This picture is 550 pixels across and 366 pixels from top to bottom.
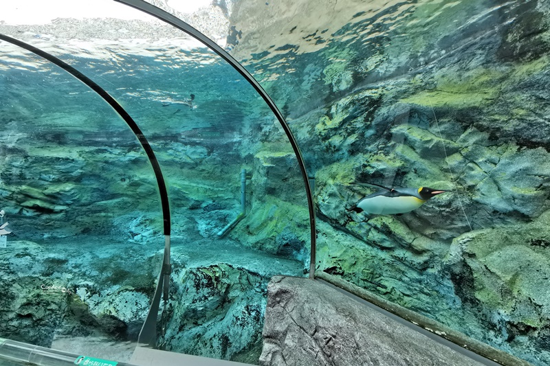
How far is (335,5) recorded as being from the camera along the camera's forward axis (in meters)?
2.47

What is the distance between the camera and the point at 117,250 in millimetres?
3539

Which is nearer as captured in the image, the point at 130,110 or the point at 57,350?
the point at 57,350

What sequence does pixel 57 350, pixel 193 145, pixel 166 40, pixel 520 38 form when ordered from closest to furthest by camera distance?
pixel 520 38, pixel 57 350, pixel 166 40, pixel 193 145

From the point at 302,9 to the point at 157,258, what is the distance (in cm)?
416

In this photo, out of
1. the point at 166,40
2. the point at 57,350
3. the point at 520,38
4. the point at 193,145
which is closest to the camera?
the point at 520,38

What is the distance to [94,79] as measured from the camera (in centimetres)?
296

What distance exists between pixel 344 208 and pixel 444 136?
1495 mm

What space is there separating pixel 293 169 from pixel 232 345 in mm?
2715

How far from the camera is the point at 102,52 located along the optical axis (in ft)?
9.70

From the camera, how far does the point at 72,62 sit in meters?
2.95

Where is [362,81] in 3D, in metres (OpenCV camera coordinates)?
(1.19, -1.38, 2.82)

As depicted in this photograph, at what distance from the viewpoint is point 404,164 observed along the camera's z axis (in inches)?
95.6

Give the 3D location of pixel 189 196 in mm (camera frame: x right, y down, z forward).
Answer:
(-1639, 263, 3975)

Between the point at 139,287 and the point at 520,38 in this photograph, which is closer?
the point at 520,38

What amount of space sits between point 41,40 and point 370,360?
504cm

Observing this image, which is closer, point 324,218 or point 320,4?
point 320,4

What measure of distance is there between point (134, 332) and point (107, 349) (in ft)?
1.18

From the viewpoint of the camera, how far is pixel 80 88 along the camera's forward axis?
3.55 meters

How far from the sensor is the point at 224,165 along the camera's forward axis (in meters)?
3.98

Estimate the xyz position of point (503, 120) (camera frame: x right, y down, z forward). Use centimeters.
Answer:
(199, -55, 181)

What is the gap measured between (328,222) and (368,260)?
2.59 feet

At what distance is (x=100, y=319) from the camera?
2.90m
